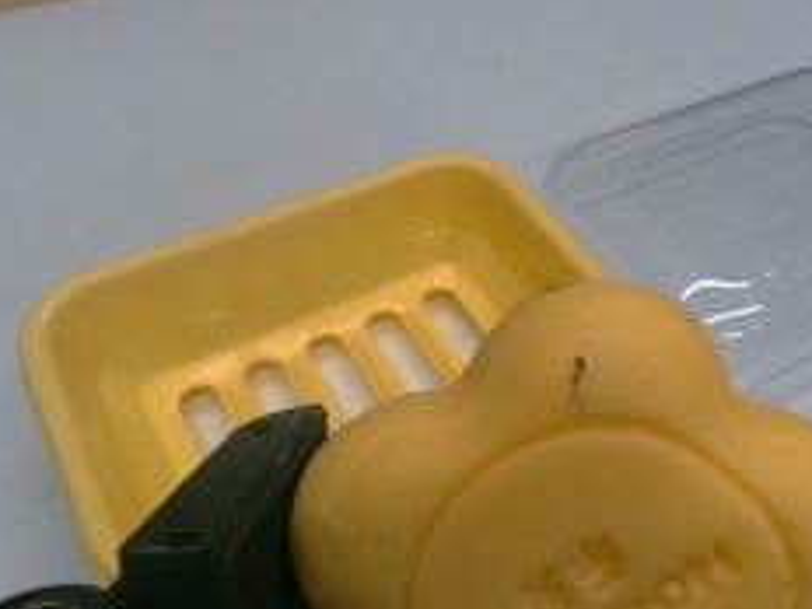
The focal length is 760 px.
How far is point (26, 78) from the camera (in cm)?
28.1
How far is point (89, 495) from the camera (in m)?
0.15
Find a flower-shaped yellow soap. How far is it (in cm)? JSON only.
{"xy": [600, 572], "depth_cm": 6.7}
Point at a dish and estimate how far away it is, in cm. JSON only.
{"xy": [267, 344], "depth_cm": 20.3}
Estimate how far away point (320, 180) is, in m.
0.26
